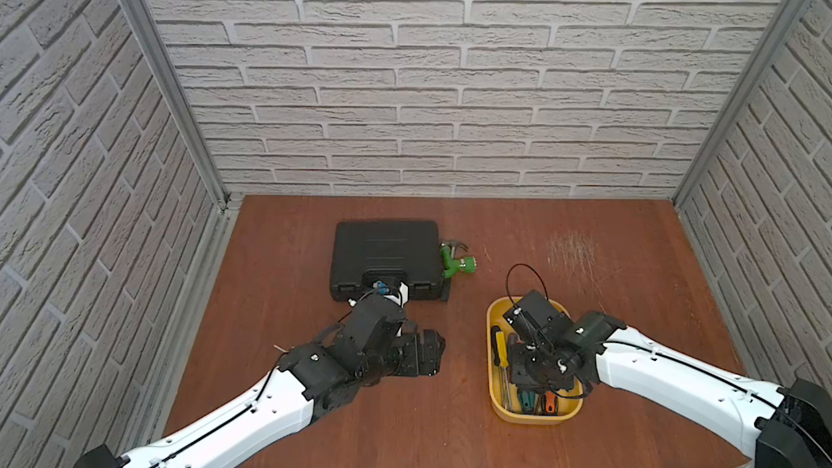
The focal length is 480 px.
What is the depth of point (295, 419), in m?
0.528
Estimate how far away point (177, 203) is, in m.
1.070
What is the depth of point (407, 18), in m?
0.914
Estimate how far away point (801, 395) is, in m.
0.455
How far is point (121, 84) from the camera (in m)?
0.861
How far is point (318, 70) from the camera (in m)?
1.000
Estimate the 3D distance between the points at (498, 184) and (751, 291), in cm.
60.0
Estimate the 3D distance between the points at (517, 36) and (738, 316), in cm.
75.9
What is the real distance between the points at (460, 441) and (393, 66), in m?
0.743
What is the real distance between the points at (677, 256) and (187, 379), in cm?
109.1
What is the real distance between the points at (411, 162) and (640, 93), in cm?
53.5
